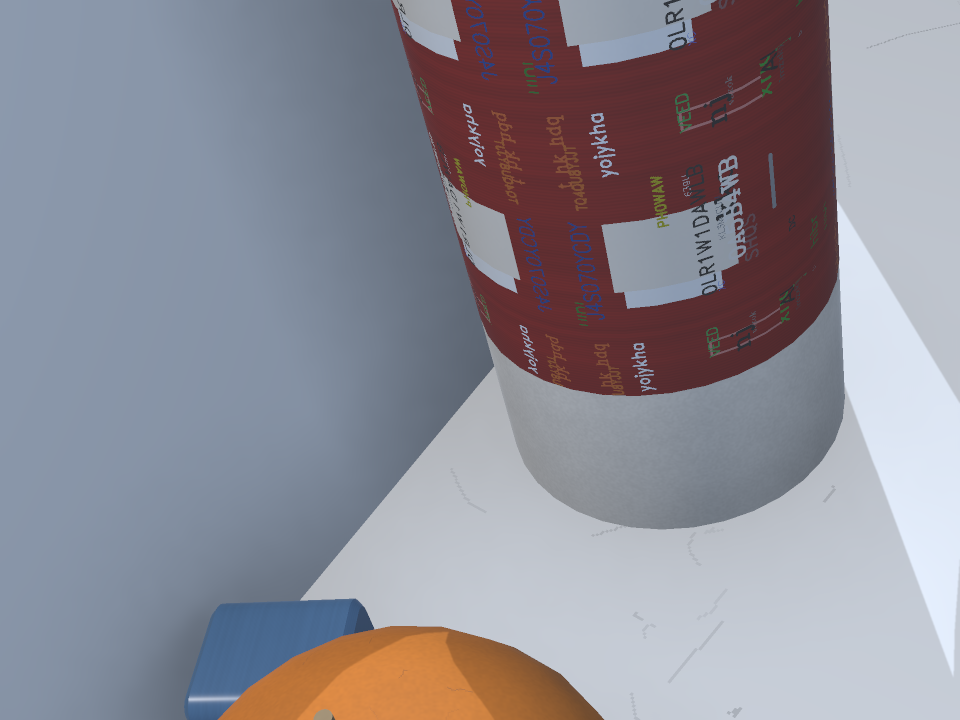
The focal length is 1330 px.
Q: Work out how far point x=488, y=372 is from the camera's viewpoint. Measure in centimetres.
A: 33.0 cm
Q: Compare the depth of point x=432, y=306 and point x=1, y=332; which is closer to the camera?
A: point x=1, y=332
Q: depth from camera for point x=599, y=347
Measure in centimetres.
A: 24.9 cm
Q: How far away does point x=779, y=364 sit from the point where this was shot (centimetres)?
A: 25.8 cm
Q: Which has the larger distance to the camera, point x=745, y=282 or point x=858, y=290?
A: point x=858, y=290
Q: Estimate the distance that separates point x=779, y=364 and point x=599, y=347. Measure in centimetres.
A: 3.7 cm
